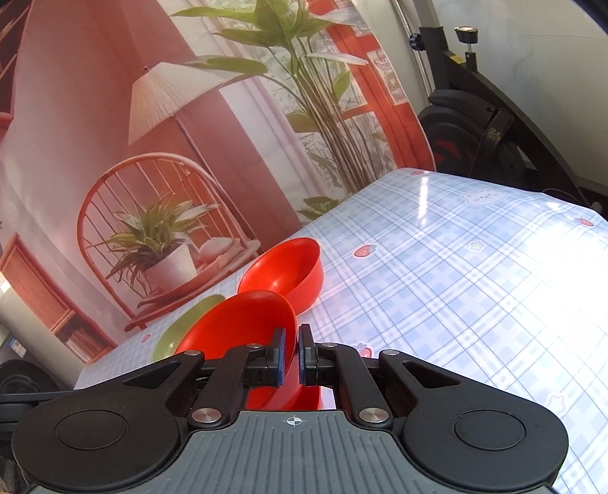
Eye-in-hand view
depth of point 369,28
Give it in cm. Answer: It's 47.1 cm away.
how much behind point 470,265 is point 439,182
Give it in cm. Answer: Approximately 14.7 cm.
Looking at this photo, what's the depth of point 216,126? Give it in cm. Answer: That's 53.6 cm.
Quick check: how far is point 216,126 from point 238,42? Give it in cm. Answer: approx 20.1 cm
